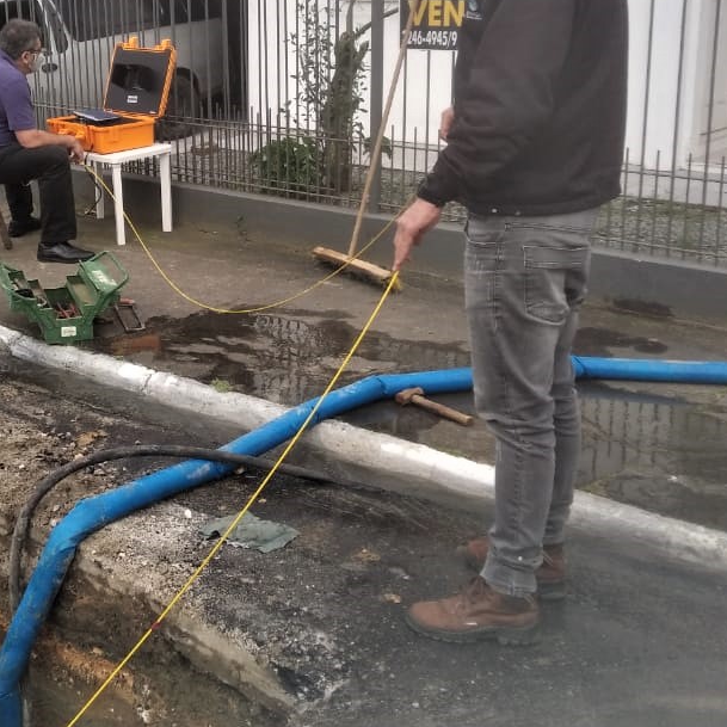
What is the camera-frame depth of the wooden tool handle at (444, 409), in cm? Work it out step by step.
Edge pixels: (410, 394), (471, 424)
Actual size across the view ≈ 29.5 cm
Size in pixels = √((471 − 410)² + (424 − 394)²) = 68 px
Focal length ≈ 1140 px
Distance from the camera = focal length × actual size / size in pixels = 1140 × 29.5 / 68 = 494.6 cm
